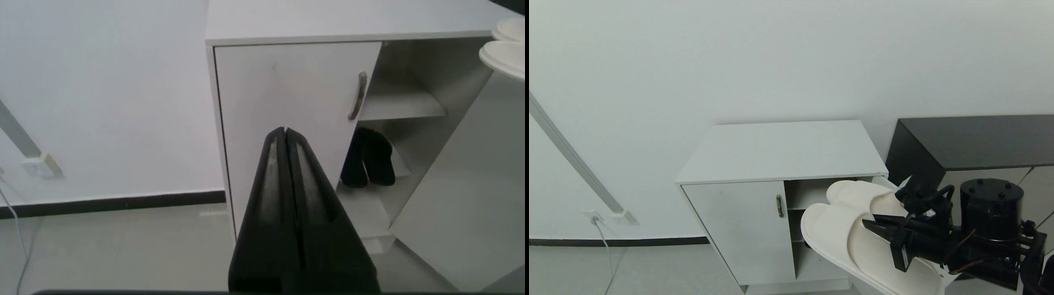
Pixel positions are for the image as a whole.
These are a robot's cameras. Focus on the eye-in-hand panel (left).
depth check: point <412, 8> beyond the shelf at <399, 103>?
No.
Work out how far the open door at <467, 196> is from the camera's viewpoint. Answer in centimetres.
59 centimetres.
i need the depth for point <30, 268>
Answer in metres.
0.89 metres or so.
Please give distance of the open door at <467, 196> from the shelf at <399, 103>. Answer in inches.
About 10 inches.
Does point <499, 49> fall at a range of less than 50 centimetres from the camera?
Yes.
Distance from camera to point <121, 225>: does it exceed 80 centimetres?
Yes.
